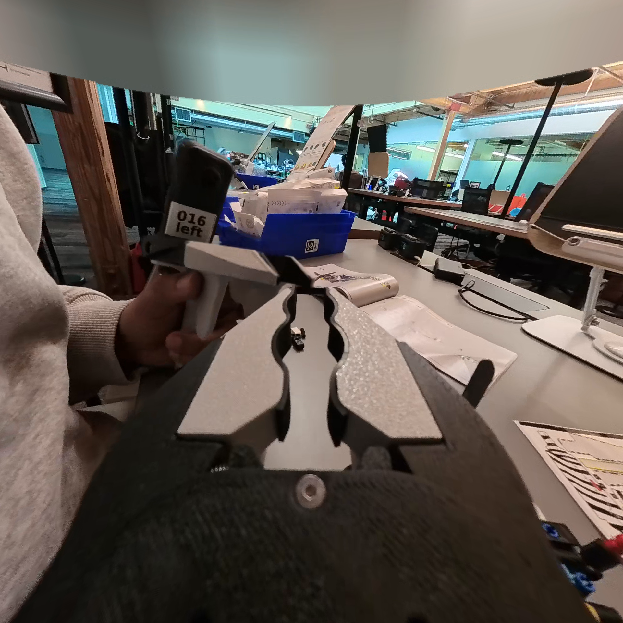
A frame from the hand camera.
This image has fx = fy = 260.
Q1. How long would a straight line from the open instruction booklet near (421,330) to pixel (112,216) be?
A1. Roughly 188.0 centimetres.

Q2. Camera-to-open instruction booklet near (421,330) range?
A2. Roughly 36.2 centimetres.

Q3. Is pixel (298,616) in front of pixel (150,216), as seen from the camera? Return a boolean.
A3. True

